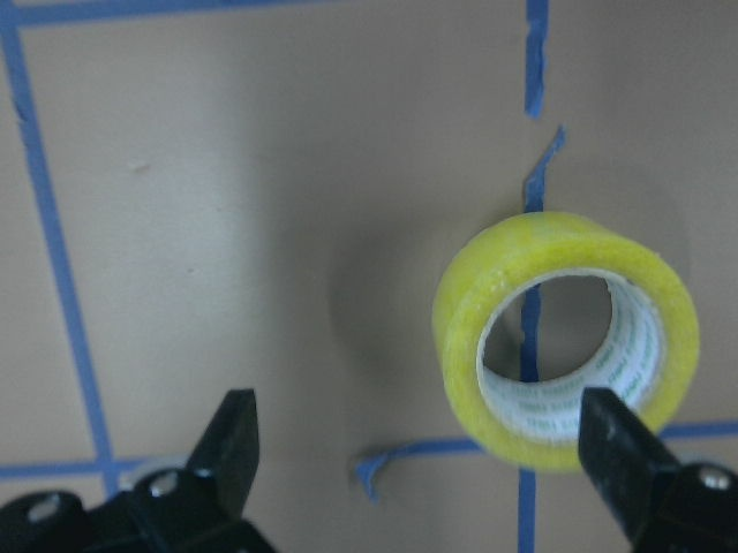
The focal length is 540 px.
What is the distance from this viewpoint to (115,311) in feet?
0.92

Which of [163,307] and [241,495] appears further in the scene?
[163,307]

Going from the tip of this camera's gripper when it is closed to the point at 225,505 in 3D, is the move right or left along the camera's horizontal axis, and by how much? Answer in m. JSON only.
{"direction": "left", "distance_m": 0.044}

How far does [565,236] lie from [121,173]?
0.677 ft

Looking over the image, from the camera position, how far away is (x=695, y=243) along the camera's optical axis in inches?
10.49

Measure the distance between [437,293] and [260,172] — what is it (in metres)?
0.10

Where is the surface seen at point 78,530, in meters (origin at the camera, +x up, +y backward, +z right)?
(-0.045, -0.094, -0.052)

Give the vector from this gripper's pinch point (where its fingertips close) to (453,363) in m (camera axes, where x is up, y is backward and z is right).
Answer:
(0.000, -0.073, 0.021)

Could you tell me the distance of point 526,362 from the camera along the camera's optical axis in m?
0.29

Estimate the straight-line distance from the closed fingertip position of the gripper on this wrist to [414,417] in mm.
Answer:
143

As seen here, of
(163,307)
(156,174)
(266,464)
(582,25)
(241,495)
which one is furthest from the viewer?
(266,464)

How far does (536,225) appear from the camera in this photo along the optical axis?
0.795 ft

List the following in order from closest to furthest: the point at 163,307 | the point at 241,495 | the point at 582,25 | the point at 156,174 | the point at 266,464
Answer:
the point at 241,495, the point at 582,25, the point at 156,174, the point at 163,307, the point at 266,464

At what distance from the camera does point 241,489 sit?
5.07 inches

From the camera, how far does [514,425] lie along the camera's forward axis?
24.5cm

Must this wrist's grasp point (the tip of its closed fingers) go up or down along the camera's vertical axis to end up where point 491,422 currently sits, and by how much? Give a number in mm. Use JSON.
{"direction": "down", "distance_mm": 28}

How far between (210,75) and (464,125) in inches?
4.66

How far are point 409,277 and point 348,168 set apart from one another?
0.203ft

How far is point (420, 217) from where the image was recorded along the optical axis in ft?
0.86

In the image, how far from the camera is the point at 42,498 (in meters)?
0.09

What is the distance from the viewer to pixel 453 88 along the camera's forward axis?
246 mm

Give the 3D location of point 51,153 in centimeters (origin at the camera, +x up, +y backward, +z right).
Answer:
(5.8, -25.6, -15.6)

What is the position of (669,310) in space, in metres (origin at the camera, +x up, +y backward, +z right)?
(-0.015, -0.225, 0.122)

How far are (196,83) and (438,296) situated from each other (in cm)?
15.1

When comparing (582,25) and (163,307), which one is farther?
(163,307)

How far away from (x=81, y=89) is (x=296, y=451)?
0.21m

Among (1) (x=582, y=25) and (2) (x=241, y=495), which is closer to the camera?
(2) (x=241, y=495)
